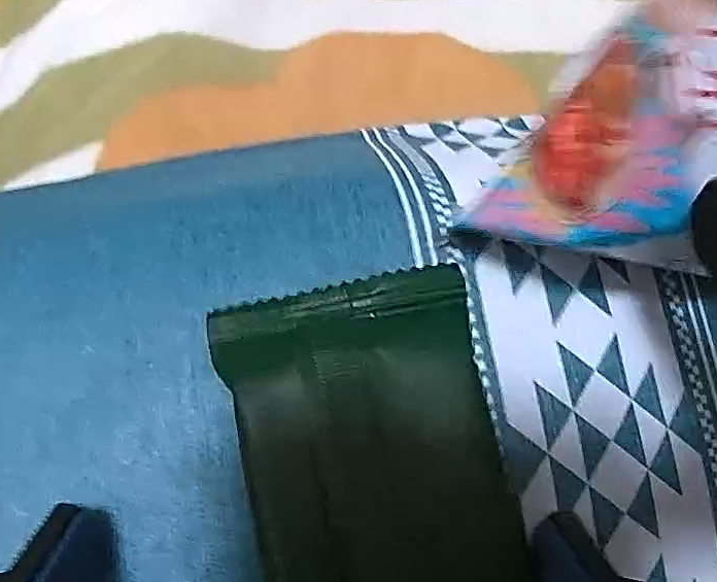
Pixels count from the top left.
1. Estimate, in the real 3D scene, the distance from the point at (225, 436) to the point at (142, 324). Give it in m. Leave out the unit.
0.030
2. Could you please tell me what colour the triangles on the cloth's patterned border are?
The triangles are a dark grey-green on a white background.
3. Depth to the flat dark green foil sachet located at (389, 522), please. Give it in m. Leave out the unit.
0.102
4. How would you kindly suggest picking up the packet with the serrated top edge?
Grip it gently across its sides and lift it slowly, so the wrapper isn't torn or the contents crushed.
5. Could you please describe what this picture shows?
A dark green sealed packet lies on a blue cloth with a patterned border, with a blurry, colourful packet at the upper right and part of the gripper visible at the bottom edge.
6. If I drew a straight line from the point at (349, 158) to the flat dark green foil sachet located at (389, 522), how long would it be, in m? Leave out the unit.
0.092
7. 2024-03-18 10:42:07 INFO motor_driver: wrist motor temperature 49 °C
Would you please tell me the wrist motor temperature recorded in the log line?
The log line records a wrist motor temperature of 49 °C.
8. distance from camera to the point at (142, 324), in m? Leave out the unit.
0.127
